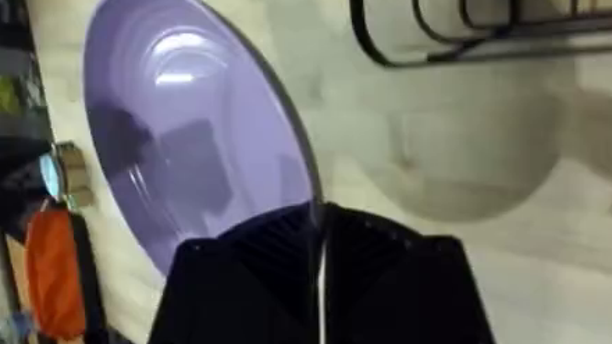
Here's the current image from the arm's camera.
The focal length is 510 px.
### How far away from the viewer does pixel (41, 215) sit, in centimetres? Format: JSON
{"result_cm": 90.9}

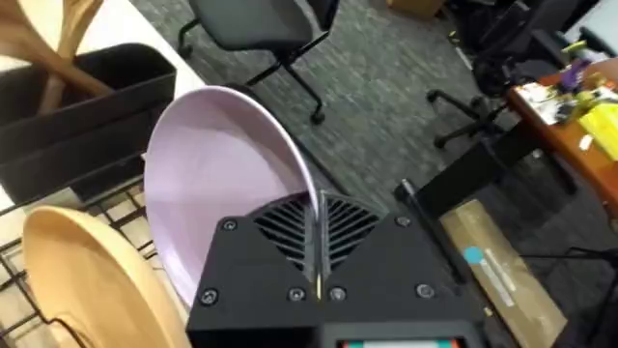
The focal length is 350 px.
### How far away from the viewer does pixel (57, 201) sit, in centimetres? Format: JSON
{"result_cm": 34.6}

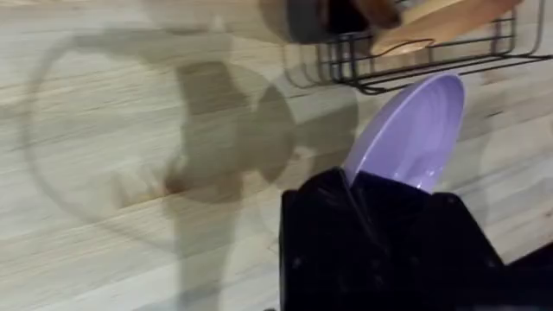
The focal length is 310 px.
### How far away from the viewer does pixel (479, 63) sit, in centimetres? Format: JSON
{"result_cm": 57.1}

